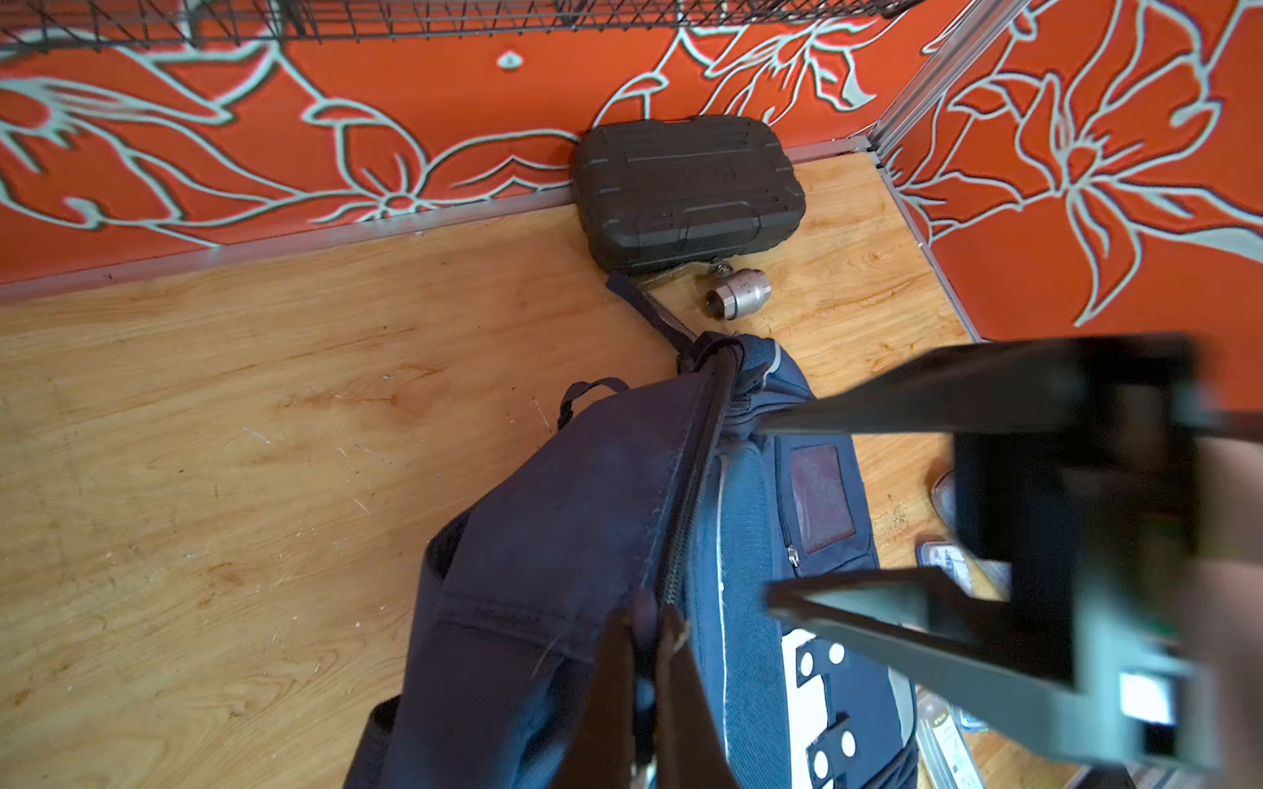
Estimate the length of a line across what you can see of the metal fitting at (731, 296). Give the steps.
Real size ≈ 7.2 cm
Edge pixels: (706, 306), (770, 282)
Apparent size = √((770 - 706)² + (306 - 282)²) = 68 px
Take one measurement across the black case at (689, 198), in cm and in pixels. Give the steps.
Real size ≈ 14.3 cm
Edge pixels: (675, 122), (701, 261)
Apparent size = √((701 - 675)² + (261 - 122)²) = 141 px
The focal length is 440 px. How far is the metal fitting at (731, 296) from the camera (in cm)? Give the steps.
Depth = focal length × real size / apparent size = 440 × 7.2 / 68 = 46.6 cm
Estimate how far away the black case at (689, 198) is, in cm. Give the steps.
Depth = focal length × real size / apparent size = 440 × 14.3 / 141 = 44.6 cm
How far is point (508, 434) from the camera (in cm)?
40.6
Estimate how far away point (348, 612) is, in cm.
33.8
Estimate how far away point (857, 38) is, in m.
0.505
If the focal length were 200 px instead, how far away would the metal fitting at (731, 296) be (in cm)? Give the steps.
Depth = focal length × real size / apparent size = 200 × 7.2 / 68 = 21.2 cm
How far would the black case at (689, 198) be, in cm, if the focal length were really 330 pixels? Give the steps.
Depth = focal length × real size / apparent size = 330 × 14.3 / 141 = 33.5 cm
